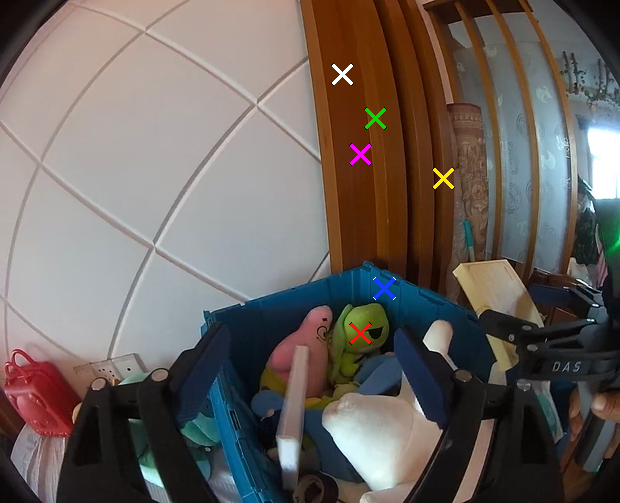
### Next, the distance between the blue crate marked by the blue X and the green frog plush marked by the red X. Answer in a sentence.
A string stretched from the blue crate marked by the blue X to the green frog plush marked by the red X would measure 5.0 inches.

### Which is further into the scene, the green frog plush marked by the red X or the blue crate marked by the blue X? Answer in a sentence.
Of the two, the green frog plush marked by the red X and the blue crate marked by the blue X, the farther is the blue crate.

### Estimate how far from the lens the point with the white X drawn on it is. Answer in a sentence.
The range from the camera to the point with the white X drawn on it is 17.7 inches.

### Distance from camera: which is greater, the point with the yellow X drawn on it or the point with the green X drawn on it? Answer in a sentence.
Looking at the point with the yellow X drawn on it and the point with the green X drawn on it, the one further back is the point with the yellow X drawn on it.

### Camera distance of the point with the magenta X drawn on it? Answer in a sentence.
The distance from the camera to the point with the magenta X drawn on it comes out to 21.2 inches.

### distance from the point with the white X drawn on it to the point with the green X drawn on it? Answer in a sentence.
From the point with the white X drawn on it to the point with the green X drawn on it it is 5.6 inches.

